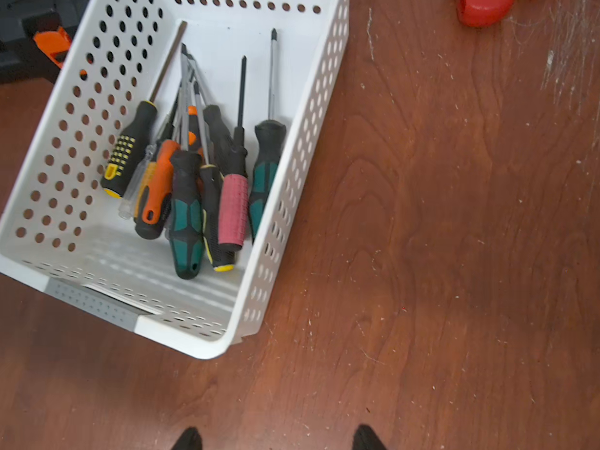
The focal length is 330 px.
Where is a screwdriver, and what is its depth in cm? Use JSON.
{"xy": [134, 135], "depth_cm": 31.4}
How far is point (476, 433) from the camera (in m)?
0.22
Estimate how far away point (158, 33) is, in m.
0.34
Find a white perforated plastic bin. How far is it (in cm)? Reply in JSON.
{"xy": [66, 245], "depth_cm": 30.4}
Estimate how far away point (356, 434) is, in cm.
9.9
